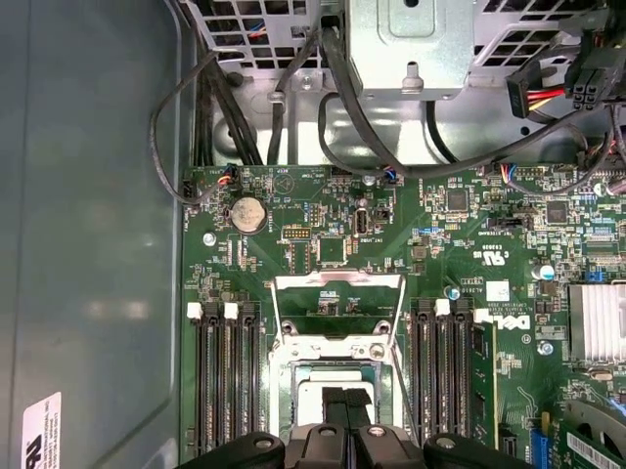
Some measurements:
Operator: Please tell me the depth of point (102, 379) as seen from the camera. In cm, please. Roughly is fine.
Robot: 15
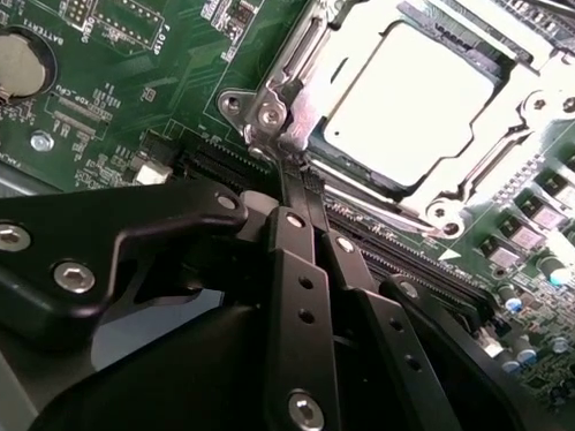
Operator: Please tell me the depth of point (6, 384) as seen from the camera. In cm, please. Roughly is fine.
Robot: 6
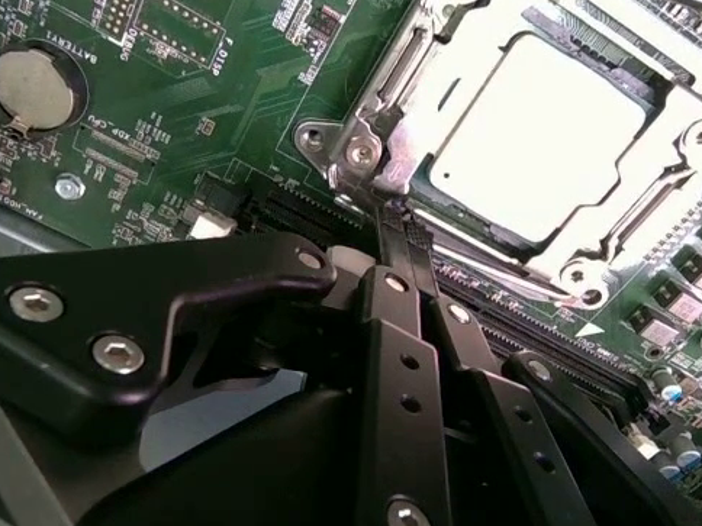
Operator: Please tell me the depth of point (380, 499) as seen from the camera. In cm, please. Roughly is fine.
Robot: 7
